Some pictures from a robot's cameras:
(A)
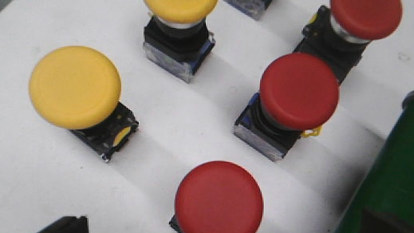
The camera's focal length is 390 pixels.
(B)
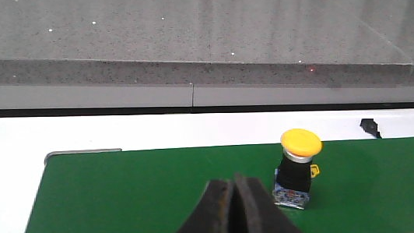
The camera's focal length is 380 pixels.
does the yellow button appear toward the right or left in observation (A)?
left
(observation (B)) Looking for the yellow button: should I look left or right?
right
